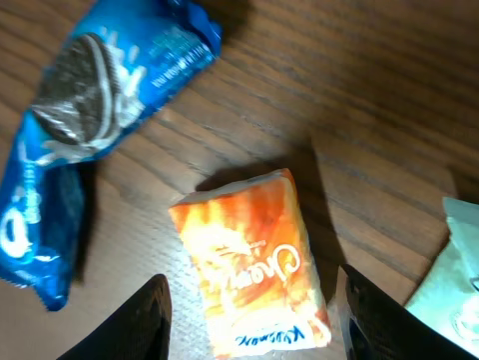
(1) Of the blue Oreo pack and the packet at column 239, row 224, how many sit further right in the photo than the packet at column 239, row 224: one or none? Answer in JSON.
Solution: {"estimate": "none"}
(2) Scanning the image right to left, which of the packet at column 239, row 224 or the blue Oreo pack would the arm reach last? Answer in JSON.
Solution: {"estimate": "the blue Oreo pack"}
